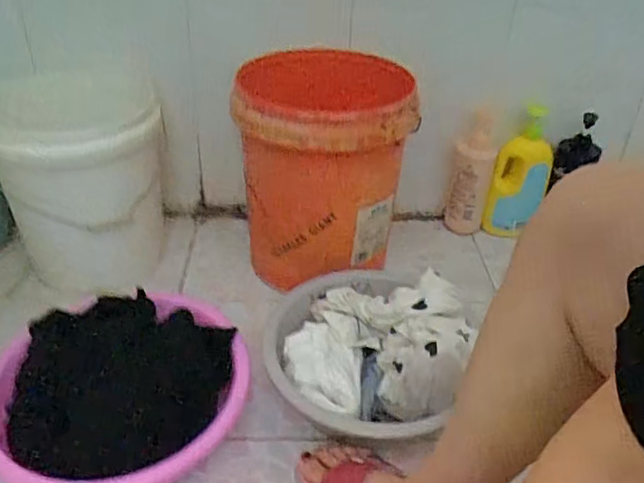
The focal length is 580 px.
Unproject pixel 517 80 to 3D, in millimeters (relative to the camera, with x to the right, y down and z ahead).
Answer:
(393, -324, 1160)

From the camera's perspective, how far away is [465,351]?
0.731 meters

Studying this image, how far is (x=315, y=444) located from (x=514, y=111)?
83.0cm

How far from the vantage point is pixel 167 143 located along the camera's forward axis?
1.059m

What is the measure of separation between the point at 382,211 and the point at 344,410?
0.364 metres

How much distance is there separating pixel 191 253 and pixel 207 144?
0.211 m

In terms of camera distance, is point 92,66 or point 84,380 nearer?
point 84,380

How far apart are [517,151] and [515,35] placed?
0.223 meters

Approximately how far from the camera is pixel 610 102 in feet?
3.725

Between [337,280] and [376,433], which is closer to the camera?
[376,433]

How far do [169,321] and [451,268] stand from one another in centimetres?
62.4

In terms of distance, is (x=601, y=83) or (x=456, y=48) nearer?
(x=456, y=48)

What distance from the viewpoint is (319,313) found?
874 millimetres

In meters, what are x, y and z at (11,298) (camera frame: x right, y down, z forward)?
(-0.543, 0.101, 1.007)

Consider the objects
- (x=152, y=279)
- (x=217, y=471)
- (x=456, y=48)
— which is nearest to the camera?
(x=217, y=471)

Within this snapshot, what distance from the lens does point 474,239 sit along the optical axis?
1.213m

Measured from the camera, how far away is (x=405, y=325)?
2.603 ft

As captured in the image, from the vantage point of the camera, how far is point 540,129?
3.698 feet

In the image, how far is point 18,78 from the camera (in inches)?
39.69

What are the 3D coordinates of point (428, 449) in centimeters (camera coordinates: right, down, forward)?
(13.8, 26.9, 74.4)

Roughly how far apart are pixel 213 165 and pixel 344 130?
380 millimetres

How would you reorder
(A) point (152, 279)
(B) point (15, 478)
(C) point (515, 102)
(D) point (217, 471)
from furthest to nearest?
(C) point (515, 102), (A) point (152, 279), (D) point (217, 471), (B) point (15, 478)

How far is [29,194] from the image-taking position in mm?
877
